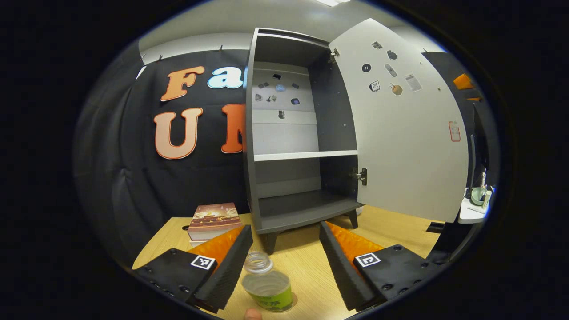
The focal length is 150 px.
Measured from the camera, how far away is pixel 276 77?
670mm

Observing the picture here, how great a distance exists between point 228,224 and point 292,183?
364 mm

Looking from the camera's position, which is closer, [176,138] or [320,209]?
[320,209]

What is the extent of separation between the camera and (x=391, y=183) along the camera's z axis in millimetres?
300

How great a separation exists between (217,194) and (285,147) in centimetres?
48.1

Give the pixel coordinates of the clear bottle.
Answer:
[268, 288]

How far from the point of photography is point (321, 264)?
11.37 inches

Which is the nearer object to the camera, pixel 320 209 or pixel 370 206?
pixel 320 209

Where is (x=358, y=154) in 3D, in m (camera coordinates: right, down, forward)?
(0.246, -0.027, 0.425)

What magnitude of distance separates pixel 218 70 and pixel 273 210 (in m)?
1.032

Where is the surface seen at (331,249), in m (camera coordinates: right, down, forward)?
(0.040, 0.084, 0.095)

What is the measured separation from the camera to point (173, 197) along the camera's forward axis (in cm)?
65.3

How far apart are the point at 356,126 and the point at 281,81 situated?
1.709 ft

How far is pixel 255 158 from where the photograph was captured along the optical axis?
331 mm

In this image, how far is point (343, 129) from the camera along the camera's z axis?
516 millimetres

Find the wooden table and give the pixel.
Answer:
(400, 230)

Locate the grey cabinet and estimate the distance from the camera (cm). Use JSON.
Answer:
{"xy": [302, 209], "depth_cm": 44.3}

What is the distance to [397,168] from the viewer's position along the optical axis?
0.934ft

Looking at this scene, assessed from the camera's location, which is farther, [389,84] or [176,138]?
[176,138]

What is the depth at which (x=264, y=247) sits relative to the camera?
402 mm
